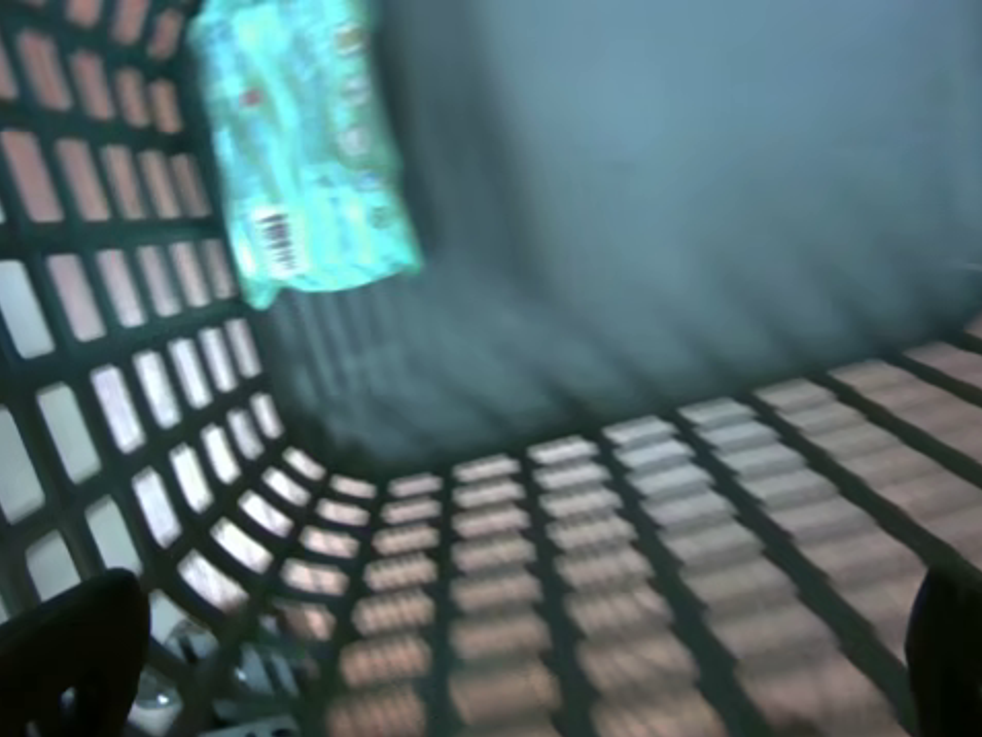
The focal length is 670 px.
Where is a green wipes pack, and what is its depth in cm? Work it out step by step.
Location: (322, 233)
Edge pixels: (216, 158), (386, 123)
Apparent size = sqrt((386 - 216)^2 + (158 - 123)^2) = 174 px
True size: about 7.3 cm
Distance = focal length * true size / apparent size = 670 * 7.3 / 174 = 28.1 cm
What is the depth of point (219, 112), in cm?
27.0
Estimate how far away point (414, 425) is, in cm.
32.5
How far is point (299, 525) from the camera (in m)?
0.267
